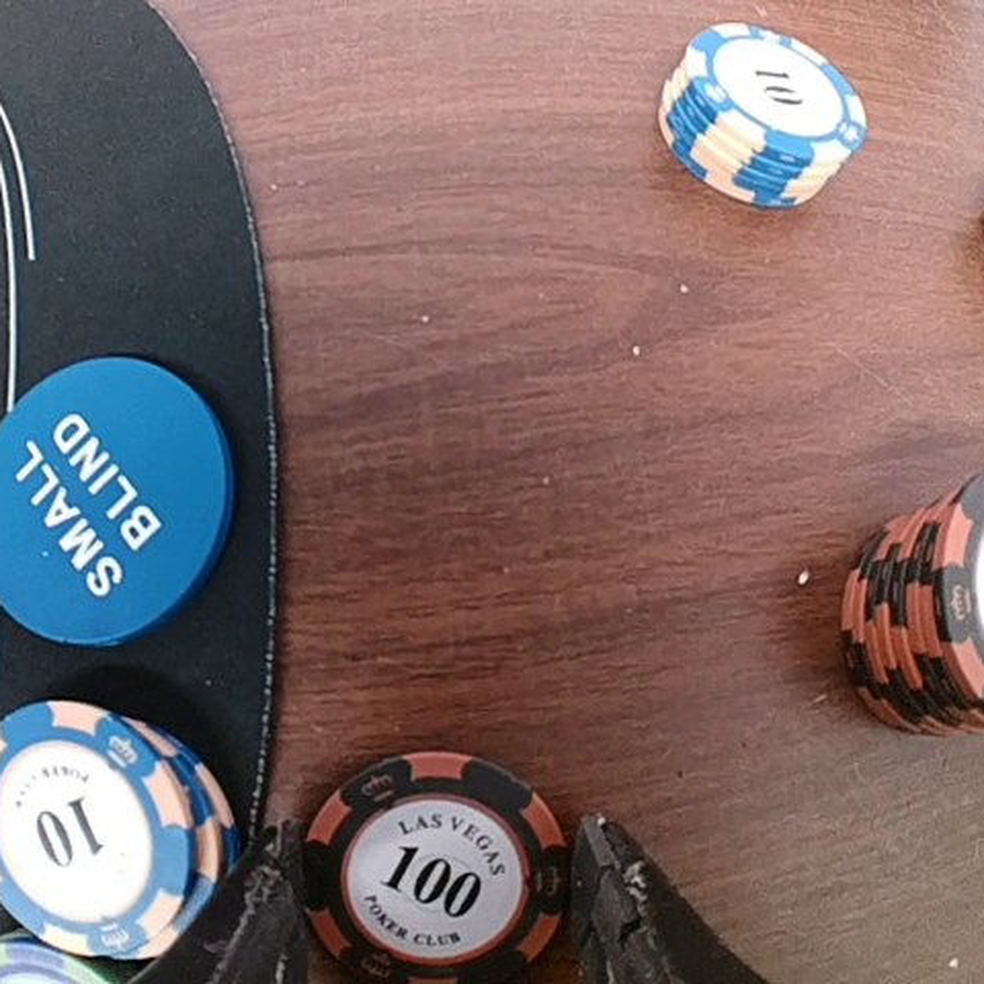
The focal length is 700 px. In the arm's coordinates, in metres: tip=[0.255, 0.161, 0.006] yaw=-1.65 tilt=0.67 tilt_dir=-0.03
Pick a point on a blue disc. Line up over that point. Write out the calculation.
Blue disc: at (105, 480)
Where the gripper would land: (443, 859)
Gap right in the image ≈ -0.053 m
Gap up in the image ≈ 0.057 m
Image right, in the arm's axes = (cos(yaw), sin(yaw)) = (cos(-1.65), sin(-1.65)) = (-0.079, -0.997)
Image up, in the arm's axes = (-sin(yaw), cos(yaw)) = (0.997, -0.079)
Move = gap right × image right + gap up × image up = -0.053 × (-0.079, -0.997) + 0.057 × (0.997, -0.079) = (0.061, 0.048) m
New position = tip + move = (0.255, 0.161) + (0.061, 0.048) = (0.316, 0.209) m
Distance to move = √(0.061² + 0.048²) = 0.078 m
Lined up before moving (within 0.02 m)? 0.078 ≥ 0.02, so no
